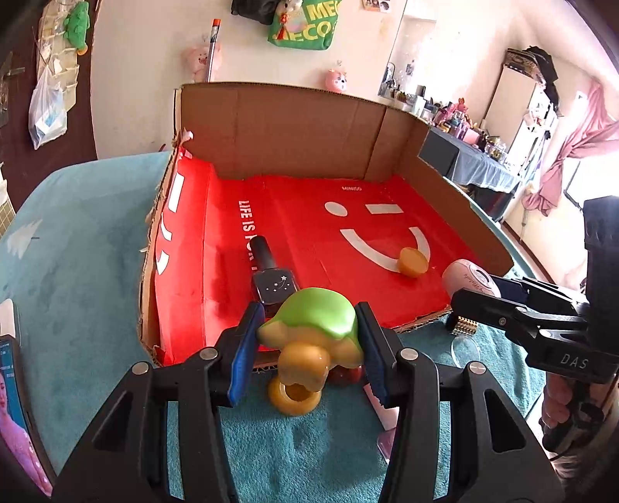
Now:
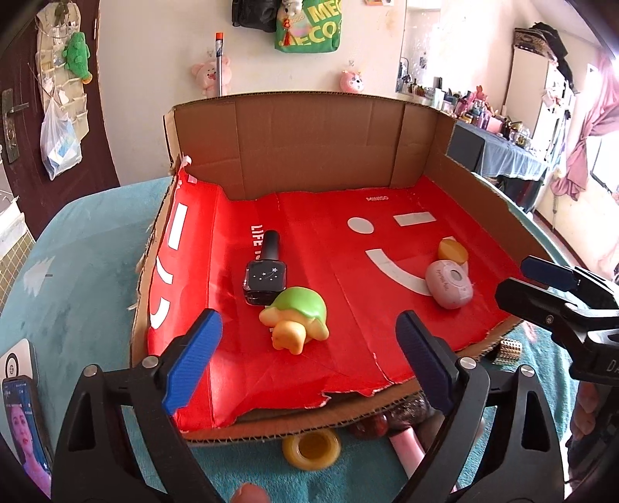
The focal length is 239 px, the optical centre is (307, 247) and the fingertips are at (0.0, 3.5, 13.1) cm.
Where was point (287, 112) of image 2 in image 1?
[281, 104]
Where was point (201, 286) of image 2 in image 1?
[196, 245]
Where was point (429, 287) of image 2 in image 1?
[394, 265]
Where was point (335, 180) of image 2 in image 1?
[315, 168]
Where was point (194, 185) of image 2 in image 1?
[189, 160]
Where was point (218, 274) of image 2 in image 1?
[211, 237]
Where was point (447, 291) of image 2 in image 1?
[410, 271]
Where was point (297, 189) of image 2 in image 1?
[281, 173]
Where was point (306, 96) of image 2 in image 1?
[300, 92]
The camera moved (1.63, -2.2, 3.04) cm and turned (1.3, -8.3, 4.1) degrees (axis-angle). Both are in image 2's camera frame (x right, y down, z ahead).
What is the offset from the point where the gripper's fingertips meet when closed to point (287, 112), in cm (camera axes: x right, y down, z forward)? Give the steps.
In image 1: (281, 104)
Lens distortion: too large to triangulate
Estimated depth ≈ 23.5 cm
Right of the camera ≈ -2.2 cm
Down from the camera ≈ -14.9 cm
Offset = (right, down, depth) − fingertips = (-2.2, -14.9, 23.5) − (0.0, 3.5, 13.1) = (-2.2, -18.4, 10.4) cm
Between the fingers? no
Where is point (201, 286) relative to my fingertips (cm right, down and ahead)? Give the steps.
In image 1: (196, 245)
Lens distortion: small
Corrected for the turn = (196, 245) rotated by (-1.3, 8.3, -4.1) degrees = (236, 257)
Parallax in x = 236 − 201 = 35 px
Pixels from centre = 236 − 307 = -71 px
Depth = (focal length × move right − pixels from centre × move ahead) / parallax = (239 × 1.63 − (-71) × 3.04) / 35 = (389.57 − (-215.84)) / 35 = 605.41 / 35 = 17.3 cm
Right of the camera ≈ -8.3 cm
Down from the camera ≈ 3.1 cm
Offset = (right, down, depth) − fingertips = (-8.3, 3.1, 17.3) − (0.0, 3.5, 13.1) = (-8.3, -0.4, 4.2) cm
Between the fingers? no
